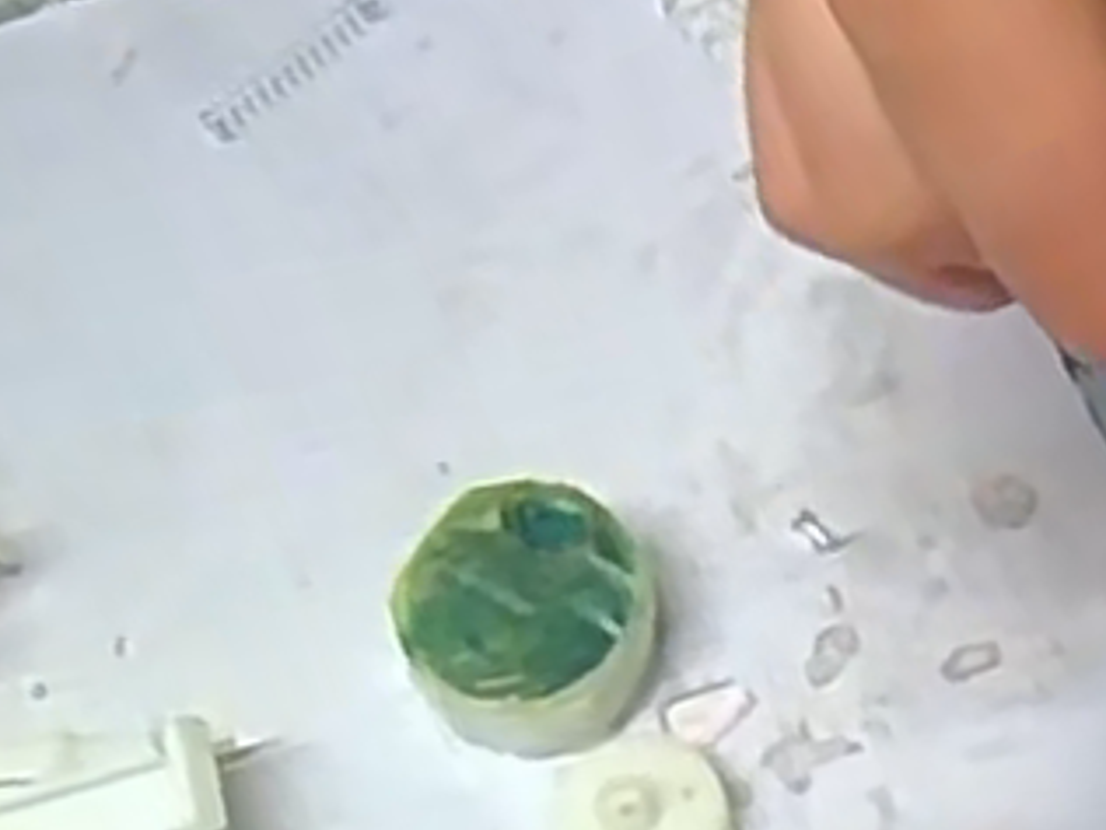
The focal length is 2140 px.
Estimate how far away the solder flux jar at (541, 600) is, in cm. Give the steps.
Edge pixels: (523, 477), (523, 757)
Actual size ≈ 3.7 cm
Size in pixels = 757 − 477 = 280 px
Depth = focal length × actual size ÷ size in pixels = 2140 × 3.7 ÷ 280 = 28.3 cm
